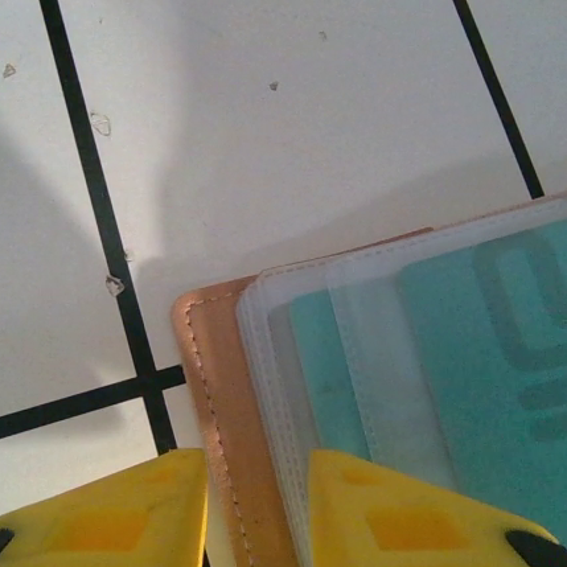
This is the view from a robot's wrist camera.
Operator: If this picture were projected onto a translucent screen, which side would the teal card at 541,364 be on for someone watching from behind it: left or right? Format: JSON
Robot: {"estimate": "left"}
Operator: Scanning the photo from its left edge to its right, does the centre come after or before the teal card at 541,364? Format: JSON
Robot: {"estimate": "before"}
